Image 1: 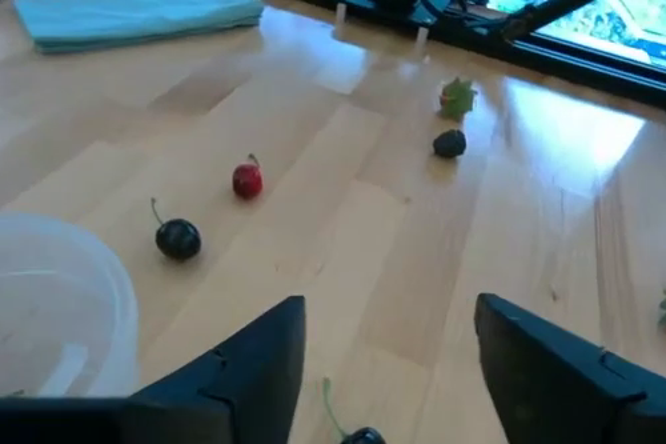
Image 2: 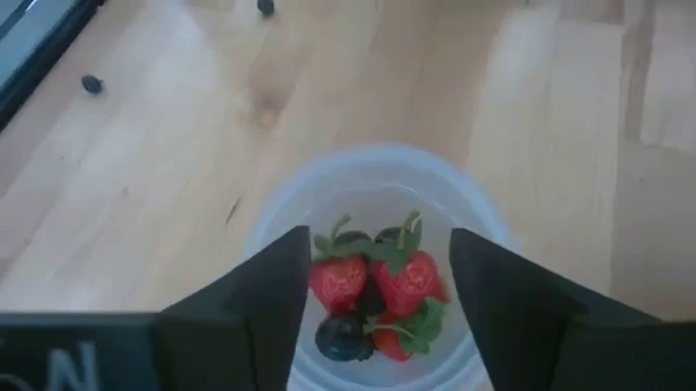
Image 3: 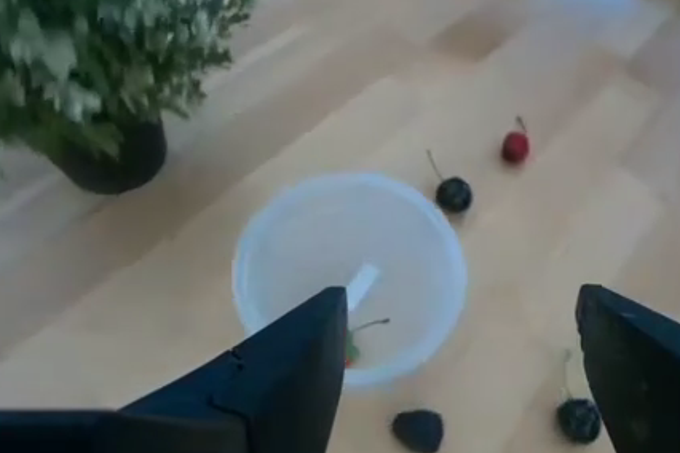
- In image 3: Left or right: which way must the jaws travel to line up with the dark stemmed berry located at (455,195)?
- right
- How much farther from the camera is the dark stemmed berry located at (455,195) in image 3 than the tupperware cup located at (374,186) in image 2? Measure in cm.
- 18.7 centimeters
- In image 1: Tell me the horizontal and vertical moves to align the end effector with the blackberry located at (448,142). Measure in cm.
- right 7.8 centimeters and up 1.3 centimeters
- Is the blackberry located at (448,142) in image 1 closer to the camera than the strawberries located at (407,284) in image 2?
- nope
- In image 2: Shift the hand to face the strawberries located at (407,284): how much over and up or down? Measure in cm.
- right 1.7 centimeters and down 3.9 centimeters
